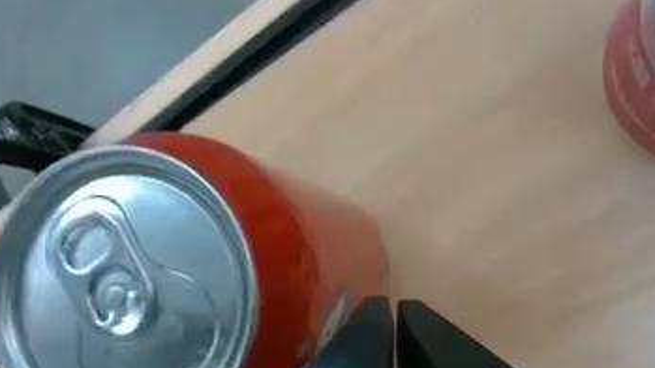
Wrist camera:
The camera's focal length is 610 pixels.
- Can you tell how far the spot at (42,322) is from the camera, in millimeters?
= 111
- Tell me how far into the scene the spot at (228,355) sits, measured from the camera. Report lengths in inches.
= 4.0
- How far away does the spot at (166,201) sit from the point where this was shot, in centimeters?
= 10.9
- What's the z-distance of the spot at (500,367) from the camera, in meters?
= 0.075
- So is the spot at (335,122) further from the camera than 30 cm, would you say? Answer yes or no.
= No
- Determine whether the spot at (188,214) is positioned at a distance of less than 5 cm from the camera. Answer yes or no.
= No
